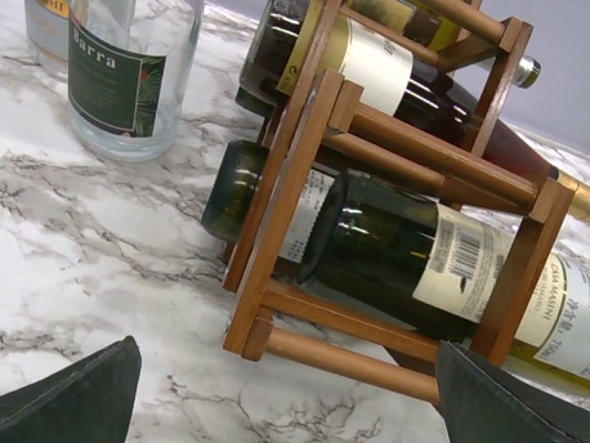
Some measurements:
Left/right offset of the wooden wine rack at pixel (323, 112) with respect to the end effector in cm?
Right 1.3cm
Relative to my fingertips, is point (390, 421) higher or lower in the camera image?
Lower
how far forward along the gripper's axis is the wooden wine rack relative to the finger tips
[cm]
10.5cm
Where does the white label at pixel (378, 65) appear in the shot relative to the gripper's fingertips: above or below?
Above
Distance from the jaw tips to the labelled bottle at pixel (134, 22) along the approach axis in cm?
27.8cm
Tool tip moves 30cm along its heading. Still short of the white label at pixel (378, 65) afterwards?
No
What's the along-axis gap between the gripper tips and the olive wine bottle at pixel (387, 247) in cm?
9.8cm
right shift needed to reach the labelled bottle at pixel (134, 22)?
No
